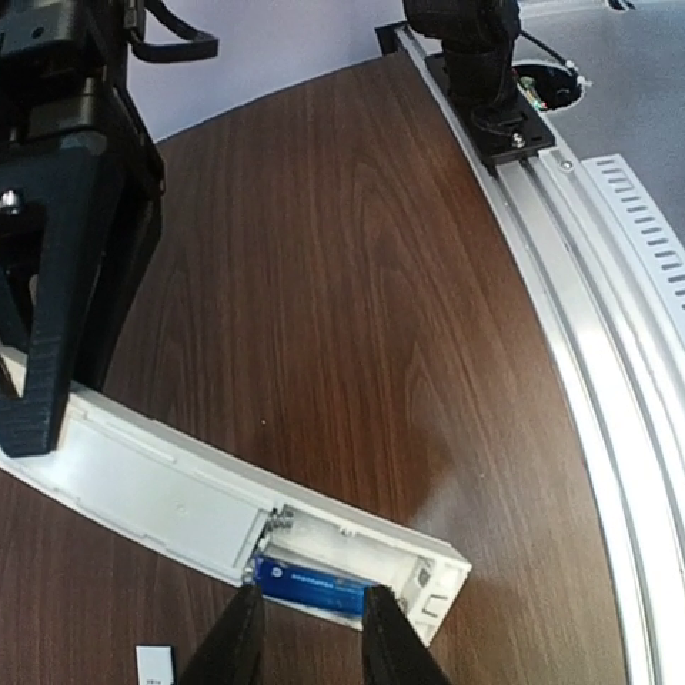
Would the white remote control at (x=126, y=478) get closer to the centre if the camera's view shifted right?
no
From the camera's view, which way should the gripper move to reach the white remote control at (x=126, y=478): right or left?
left
